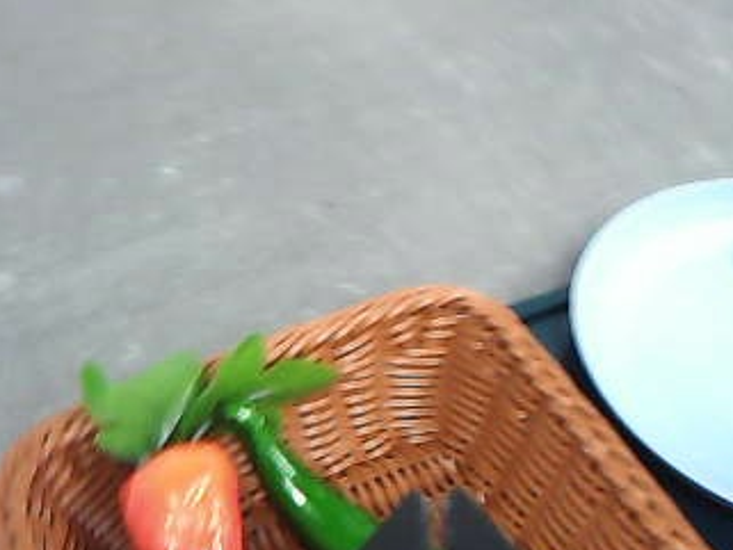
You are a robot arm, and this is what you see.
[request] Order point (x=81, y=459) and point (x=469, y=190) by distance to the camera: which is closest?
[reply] point (x=81, y=459)
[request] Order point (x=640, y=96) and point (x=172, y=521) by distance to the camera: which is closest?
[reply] point (x=172, y=521)
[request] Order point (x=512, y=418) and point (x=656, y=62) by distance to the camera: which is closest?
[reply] point (x=512, y=418)
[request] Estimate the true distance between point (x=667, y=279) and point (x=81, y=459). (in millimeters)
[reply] 277
